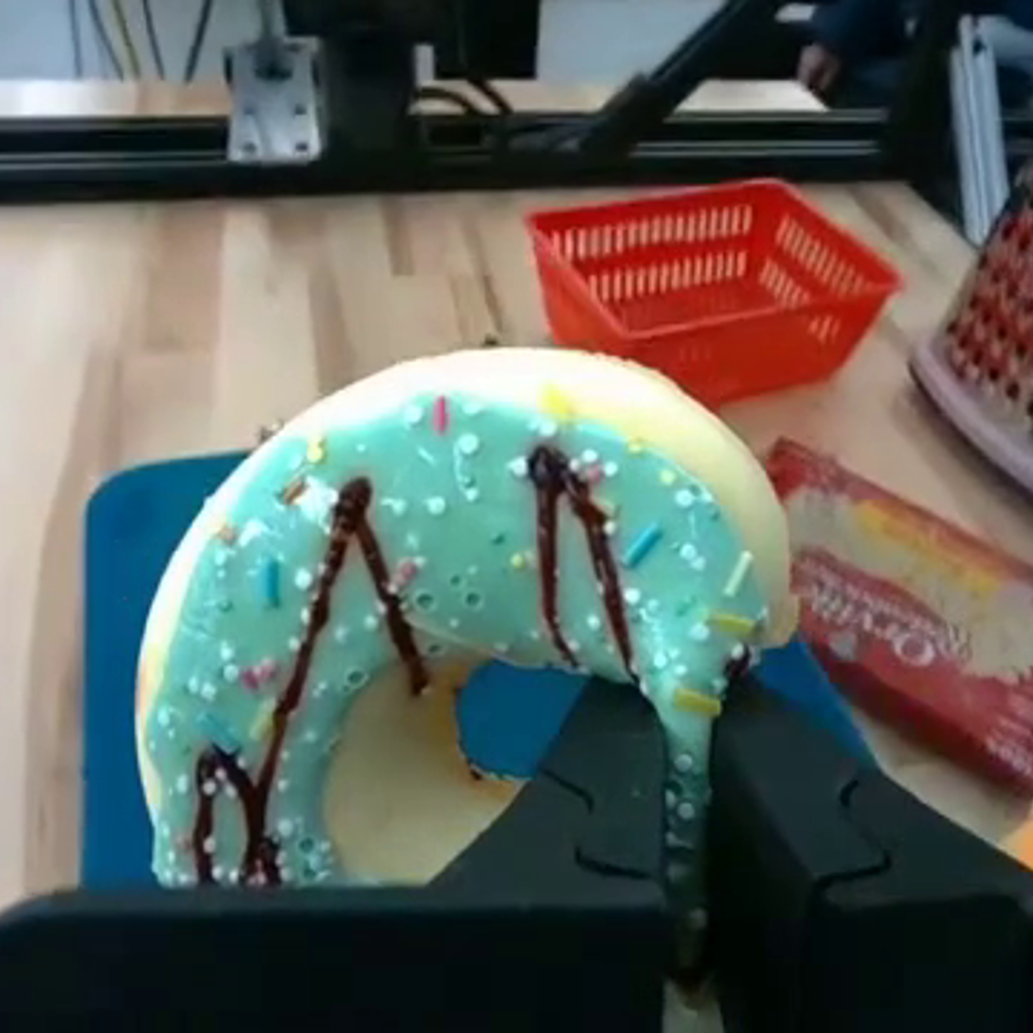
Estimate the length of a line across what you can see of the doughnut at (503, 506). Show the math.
Physical size ≈ 6.7 cm
Edges: (149, 612), (792, 626)
Size in the image = √((792 − 149)² + (626 − 612)²) = 643 px
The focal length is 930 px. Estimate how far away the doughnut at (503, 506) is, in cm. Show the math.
Depth = focal length × physical size ÷ size in the image = 930 × 6.7 ÷ 643 = 9.7 cm
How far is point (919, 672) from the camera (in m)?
0.316
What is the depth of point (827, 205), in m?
0.609
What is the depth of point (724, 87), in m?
0.704
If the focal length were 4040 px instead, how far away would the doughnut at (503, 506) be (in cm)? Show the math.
Depth = focal length × physical size ÷ size in the image = 4040 × 6.7 ÷ 643 = 42.1 cm
